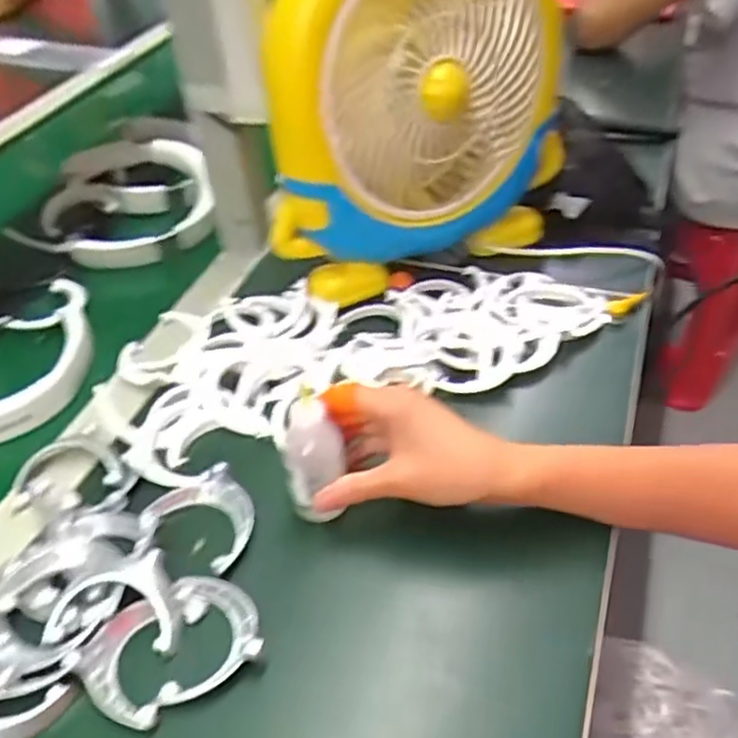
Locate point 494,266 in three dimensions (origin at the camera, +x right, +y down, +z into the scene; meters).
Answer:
(0.113, -0.088, 0.630)

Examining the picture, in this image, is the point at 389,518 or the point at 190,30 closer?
the point at 389,518

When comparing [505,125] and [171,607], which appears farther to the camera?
[505,125]

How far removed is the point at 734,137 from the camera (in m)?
1.196

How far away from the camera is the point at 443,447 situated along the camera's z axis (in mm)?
386

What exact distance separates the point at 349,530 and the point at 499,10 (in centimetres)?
42.3

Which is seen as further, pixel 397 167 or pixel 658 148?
pixel 658 148

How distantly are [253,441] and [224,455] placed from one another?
0.022 meters

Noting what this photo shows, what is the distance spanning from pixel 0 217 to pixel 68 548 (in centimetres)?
65.5

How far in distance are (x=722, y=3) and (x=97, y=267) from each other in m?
0.963

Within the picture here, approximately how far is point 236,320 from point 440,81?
238 mm

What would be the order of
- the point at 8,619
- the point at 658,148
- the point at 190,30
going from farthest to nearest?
the point at 658,148 > the point at 190,30 > the point at 8,619

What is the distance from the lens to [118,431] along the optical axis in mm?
469

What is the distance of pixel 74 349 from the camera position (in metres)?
0.541

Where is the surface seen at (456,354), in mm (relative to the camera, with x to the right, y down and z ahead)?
(66, -7, 517)

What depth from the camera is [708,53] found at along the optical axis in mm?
1139

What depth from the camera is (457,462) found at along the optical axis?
1.262ft

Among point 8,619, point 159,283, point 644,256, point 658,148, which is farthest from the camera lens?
point 658,148

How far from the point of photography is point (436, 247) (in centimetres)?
62.0

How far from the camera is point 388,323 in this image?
56.2cm

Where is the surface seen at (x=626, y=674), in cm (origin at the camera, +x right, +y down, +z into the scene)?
(36.0, 42.9, 89.0)

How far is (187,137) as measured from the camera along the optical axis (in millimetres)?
751

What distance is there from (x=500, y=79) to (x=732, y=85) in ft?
2.713
